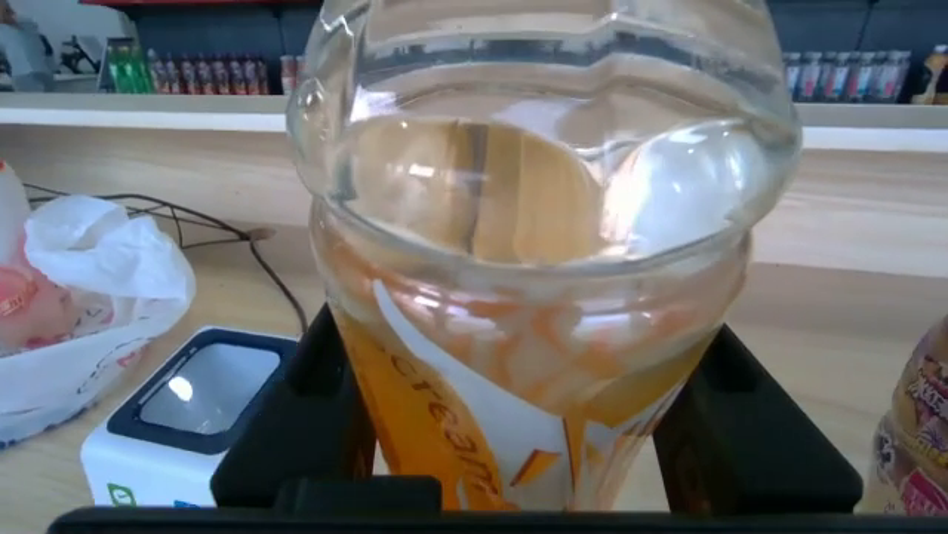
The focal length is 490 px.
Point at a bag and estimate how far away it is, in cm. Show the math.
Location: (104, 252)
Edges: (79, 411), (120, 206)
Apparent size = sqrt((120 - 79)^2 + (411 - 206)^2) = 209 px
Physical size ≈ 18.4 cm
Distance = focal length * physical size / apparent size = 490 * 18.4 / 209 = 43.1 cm
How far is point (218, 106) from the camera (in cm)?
57.9
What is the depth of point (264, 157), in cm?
66.1
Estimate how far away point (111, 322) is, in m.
0.467
